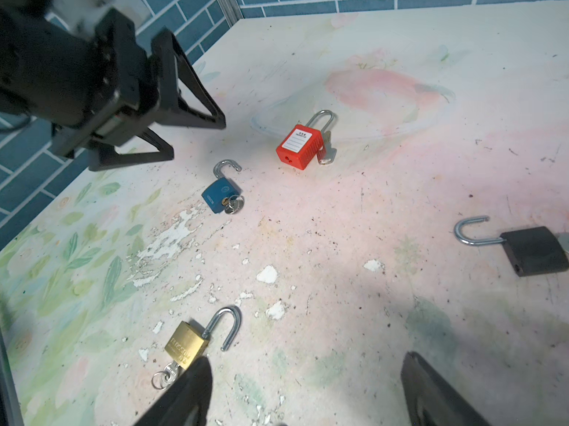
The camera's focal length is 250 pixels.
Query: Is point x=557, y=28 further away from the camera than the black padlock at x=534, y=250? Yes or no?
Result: yes
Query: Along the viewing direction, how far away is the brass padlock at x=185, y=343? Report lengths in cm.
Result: Roughly 22.9 centimetres.
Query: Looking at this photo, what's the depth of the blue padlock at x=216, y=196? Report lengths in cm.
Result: Maybe 31.0 centimetres.
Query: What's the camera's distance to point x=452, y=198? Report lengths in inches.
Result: About 8.5 inches from the camera.
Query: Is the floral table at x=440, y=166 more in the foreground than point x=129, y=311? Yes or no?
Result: yes
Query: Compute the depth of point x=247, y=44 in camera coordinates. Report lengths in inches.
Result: It's 22.0 inches away.
